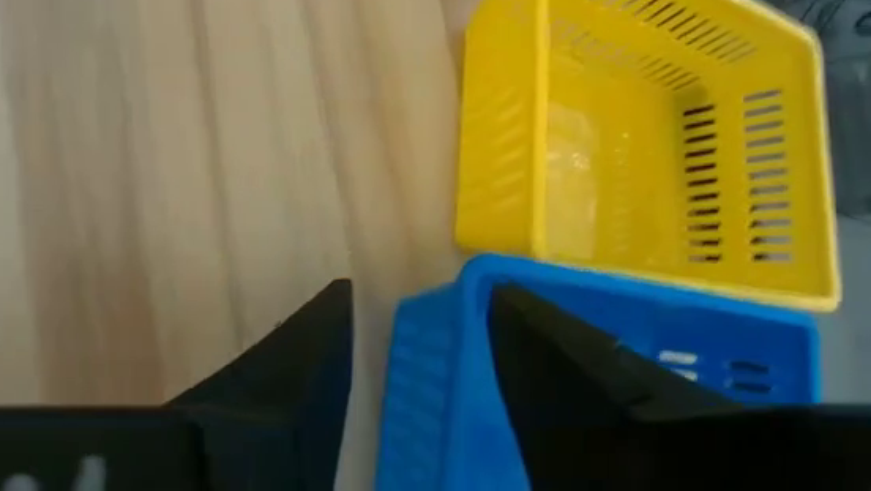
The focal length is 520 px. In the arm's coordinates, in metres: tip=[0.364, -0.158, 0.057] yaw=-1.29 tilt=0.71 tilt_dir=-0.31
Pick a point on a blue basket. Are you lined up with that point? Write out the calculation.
Blue basket: pixel (433, 381)
Where the gripper would land if lowered straight down: (331, 304)
Offset right in the picture: about 0.013 m
Offset up in the picture: about -0.019 m
Picture right, in the arm's axes = (cos(yaw), sin(yaw)) = (cos(-1.29), sin(-1.29)) = (0.277, -0.961)
Picture up, in the arm's axes = (-sin(yaw), cos(yaw)) = (0.961, 0.277)
Move = offset right * picture right + offset up * picture up = 0.013 * (0.277, -0.961) + (-0.019) * (0.961, 0.277) = (-0.015, -0.018) m
Goal = tip + move = (0.364, -0.158) + (-0.015, -0.018) = (0.349, -0.176) m
Length of the move = sqrt((-0.015)^2 + (-0.018)^2) = 0.023 m
Lined up (within 0.02 m)? 0.023 >= 0.02, so no
